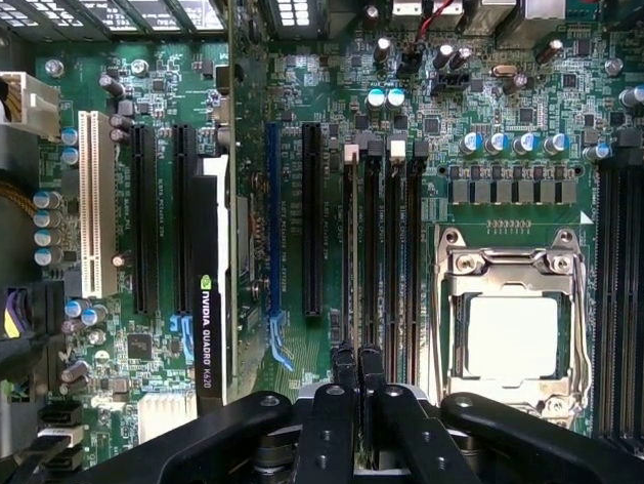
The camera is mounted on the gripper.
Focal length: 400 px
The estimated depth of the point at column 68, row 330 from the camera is 191 millimeters.
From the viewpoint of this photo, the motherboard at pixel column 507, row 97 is 196 millimeters away.
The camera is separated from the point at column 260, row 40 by 167 millimeters.
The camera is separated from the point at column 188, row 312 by 193 millimeters.
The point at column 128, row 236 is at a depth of 199 millimeters.
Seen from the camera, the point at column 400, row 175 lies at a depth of 194 millimeters.
